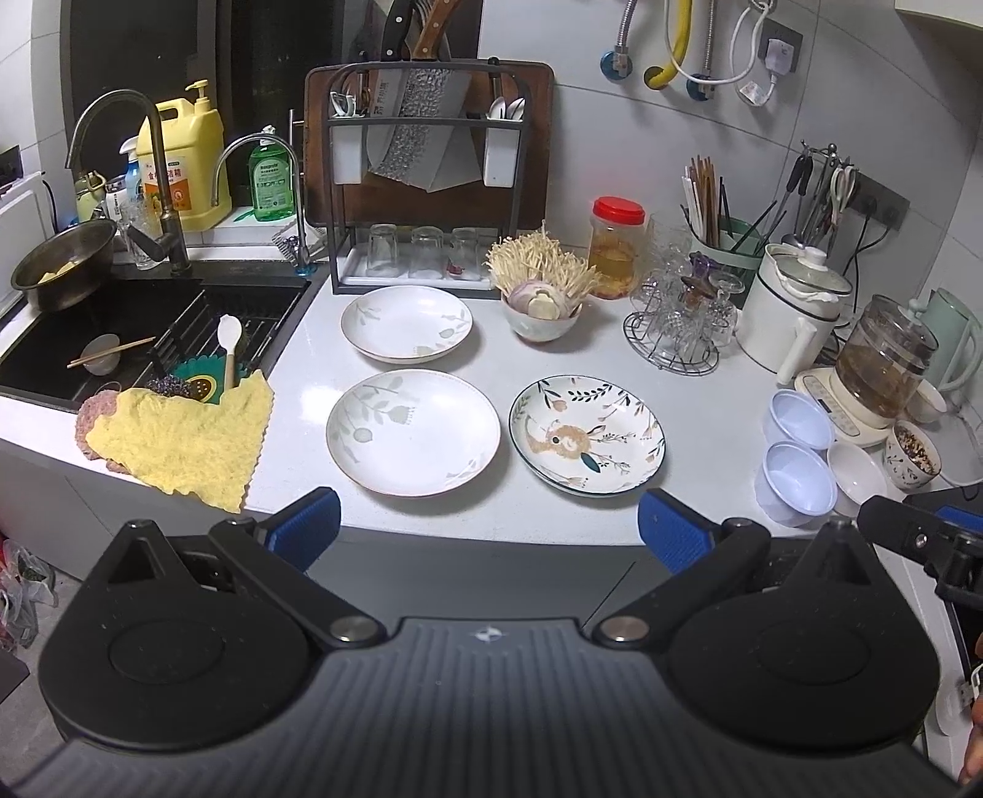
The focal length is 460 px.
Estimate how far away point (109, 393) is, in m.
0.48
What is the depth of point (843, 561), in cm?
7.2
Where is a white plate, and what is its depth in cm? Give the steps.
Location: (411, 430)
Opposite edges: (327, 433), (500, 433)
Size in the image = 500 - 327 = 173 px
Physical size ≈ 18.6 cm
Depth = focal length · physical size / size in the image = 460 · 18.6 / 173 = 49.5 cm
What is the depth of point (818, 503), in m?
0.46
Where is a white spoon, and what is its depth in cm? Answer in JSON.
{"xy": [230, 328], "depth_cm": 70.2}
